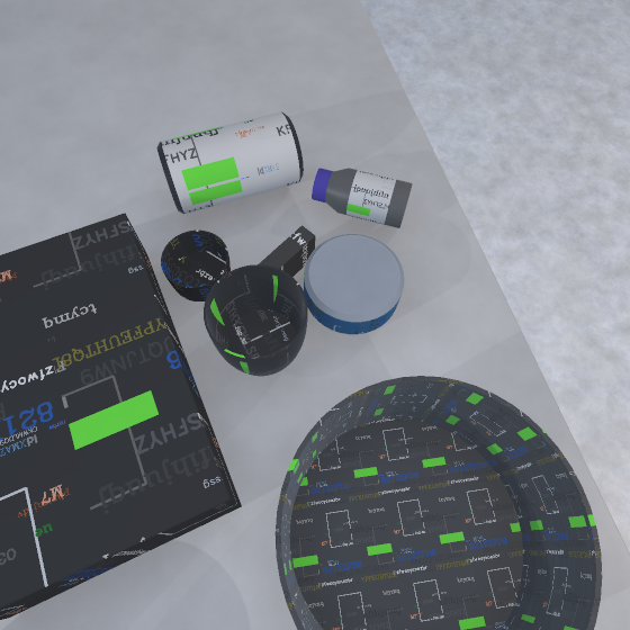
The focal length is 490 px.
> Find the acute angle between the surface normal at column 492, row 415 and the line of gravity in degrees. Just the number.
89
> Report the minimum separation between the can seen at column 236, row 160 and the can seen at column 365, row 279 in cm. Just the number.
7
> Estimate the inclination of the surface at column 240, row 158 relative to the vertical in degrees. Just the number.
52
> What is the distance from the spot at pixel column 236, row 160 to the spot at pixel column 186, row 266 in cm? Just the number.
10
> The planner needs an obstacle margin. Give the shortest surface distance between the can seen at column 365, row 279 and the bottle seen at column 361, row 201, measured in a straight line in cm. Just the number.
3
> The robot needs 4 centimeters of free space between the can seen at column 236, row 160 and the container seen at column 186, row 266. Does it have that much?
No.
